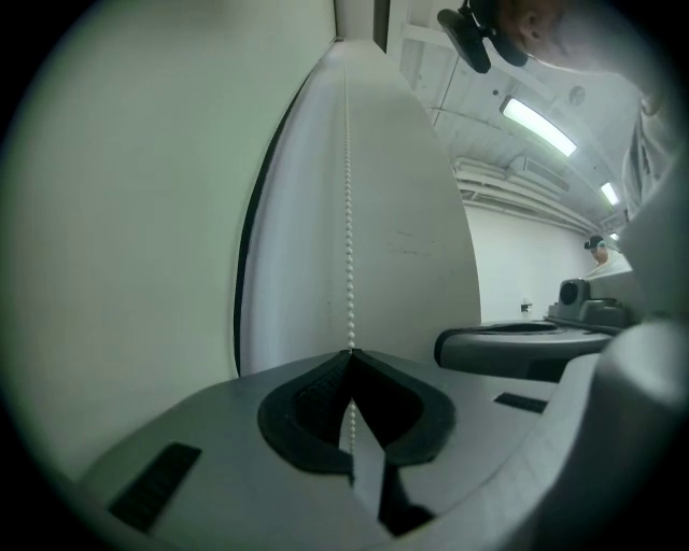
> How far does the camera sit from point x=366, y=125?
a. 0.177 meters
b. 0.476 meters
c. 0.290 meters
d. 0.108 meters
a. 0.177 meters
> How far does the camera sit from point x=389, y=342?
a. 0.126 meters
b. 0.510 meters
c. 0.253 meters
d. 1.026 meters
a. 0.126 meters
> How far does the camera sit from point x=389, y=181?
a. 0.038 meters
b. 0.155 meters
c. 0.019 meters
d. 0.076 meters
b. 0.155 meters
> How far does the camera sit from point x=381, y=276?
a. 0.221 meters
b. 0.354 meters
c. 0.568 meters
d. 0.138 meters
d. 0.138 meters
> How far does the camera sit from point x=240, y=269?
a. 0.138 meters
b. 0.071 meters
a. 0.138 meters
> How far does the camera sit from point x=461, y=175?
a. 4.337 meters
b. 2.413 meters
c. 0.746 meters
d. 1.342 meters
d. 1.342 meters
